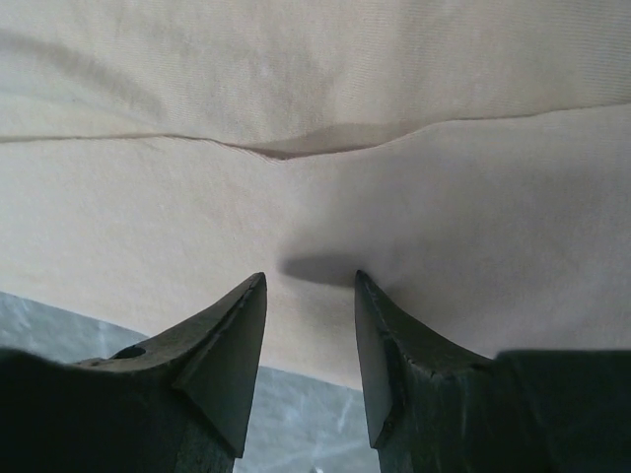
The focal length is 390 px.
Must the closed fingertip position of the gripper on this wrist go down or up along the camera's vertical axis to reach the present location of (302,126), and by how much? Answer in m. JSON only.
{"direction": "up", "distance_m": 0.054}

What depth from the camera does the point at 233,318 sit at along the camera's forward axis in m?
0.10

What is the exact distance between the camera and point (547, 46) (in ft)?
0.31

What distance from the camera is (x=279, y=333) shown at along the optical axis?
18.2 cm

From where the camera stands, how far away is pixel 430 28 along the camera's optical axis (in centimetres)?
10.1

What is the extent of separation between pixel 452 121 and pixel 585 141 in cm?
3.5

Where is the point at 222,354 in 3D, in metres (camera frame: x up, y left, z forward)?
(-0.027, 0.023, 0.089)

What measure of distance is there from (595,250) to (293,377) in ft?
0.47

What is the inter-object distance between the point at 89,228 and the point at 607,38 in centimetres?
21.9

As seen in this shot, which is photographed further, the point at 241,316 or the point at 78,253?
the point at 78,253

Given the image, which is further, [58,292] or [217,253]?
[58,292]

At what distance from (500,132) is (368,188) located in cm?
4.3

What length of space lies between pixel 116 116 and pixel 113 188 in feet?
0.12

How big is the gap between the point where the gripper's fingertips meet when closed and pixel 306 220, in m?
0.02

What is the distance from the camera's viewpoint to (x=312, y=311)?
169mm

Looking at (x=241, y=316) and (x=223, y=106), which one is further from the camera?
(x=223, y=106)

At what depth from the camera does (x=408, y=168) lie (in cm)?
12.3

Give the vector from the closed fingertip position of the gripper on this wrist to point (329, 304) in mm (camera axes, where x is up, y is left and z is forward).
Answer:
(-11, -8, 14)

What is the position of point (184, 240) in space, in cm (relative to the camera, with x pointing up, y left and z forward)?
(-0.3, 6.3, 17.6)

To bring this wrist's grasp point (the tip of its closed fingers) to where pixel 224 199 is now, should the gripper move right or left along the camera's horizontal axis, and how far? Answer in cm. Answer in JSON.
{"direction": "left", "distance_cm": 3.5}

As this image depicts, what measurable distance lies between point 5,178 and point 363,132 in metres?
0.20

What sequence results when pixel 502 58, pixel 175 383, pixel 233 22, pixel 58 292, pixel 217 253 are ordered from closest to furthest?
pixel 175 383
pixel 502 58
pixel 233 22
pixel 217 253
pixel 58 292

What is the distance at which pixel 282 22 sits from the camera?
114 millimetres

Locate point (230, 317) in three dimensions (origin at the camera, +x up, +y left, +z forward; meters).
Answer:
(-0.021, 0.024, 0.099)

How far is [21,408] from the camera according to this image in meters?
0.04

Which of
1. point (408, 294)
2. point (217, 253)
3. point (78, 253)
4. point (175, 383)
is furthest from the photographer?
point (78, 253)

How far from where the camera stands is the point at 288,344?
18.4cm
